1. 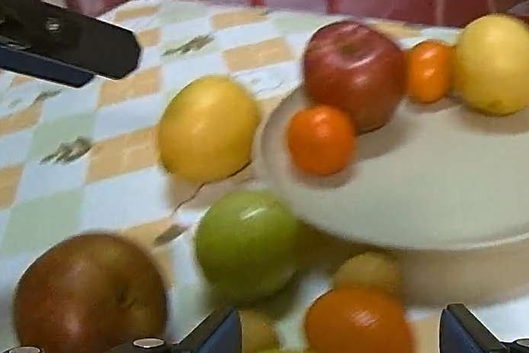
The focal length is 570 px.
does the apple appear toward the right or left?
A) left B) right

B) right

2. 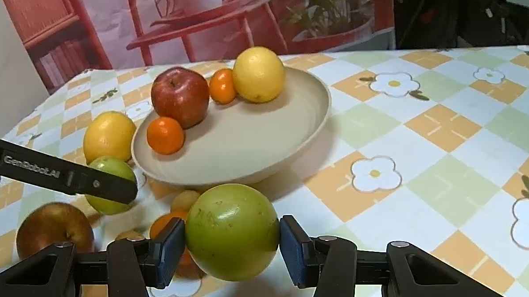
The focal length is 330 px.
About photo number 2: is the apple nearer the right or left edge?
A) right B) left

B) left

